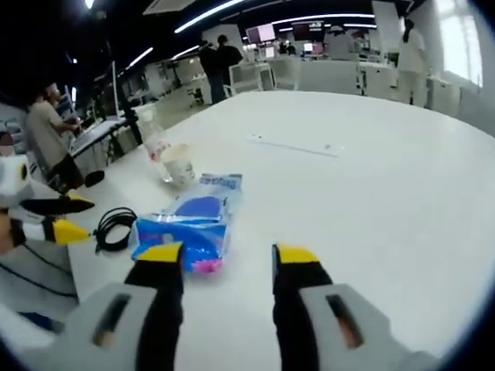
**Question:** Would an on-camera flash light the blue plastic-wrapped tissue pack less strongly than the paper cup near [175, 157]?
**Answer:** No

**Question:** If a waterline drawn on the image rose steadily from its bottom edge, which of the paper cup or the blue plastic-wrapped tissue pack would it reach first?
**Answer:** The blue plastic-wrapped tissue pack

